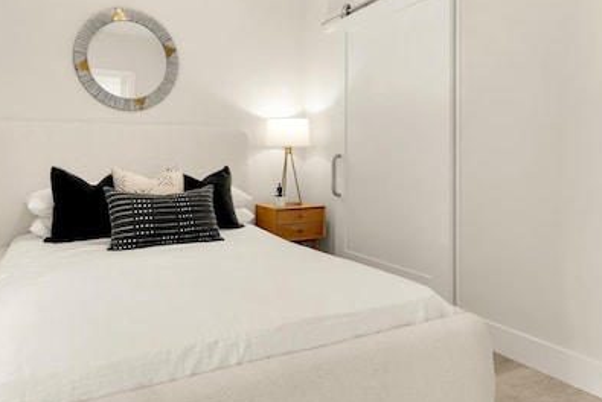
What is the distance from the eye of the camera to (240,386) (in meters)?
1.17

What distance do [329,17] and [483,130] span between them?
1645mm

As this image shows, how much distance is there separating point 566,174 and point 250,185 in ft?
7.17

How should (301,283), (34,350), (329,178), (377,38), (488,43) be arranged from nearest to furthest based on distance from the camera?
(34,350) → (301,283) → (488,43) → (377,38) → (329,178)

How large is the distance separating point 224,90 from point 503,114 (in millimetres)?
2025

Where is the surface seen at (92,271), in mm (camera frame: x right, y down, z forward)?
(-807, 270, 1726)

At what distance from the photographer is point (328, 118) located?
11.9 feet

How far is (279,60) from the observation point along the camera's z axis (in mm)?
3782

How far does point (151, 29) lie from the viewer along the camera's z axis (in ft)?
10.3

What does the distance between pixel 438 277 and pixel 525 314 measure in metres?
0.51

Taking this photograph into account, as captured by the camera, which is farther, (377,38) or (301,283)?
(377,38)

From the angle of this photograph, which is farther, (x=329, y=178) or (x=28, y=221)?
(x=329, y=178)

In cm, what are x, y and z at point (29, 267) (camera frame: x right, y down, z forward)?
(-112, 27, 183)

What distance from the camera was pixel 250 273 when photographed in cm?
175

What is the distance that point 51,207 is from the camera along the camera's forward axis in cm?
254

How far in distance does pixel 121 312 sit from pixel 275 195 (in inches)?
100

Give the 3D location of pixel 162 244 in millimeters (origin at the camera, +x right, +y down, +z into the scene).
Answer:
(-698, 212, 2259)

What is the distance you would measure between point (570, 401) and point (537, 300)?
43 centimetres

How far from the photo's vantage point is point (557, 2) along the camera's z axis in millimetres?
2082

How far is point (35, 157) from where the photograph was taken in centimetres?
273

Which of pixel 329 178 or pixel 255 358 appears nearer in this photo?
pixel 255 358

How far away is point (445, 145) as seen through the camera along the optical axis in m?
2.63

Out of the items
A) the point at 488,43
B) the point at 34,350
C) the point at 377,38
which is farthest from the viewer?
the point at 377,38
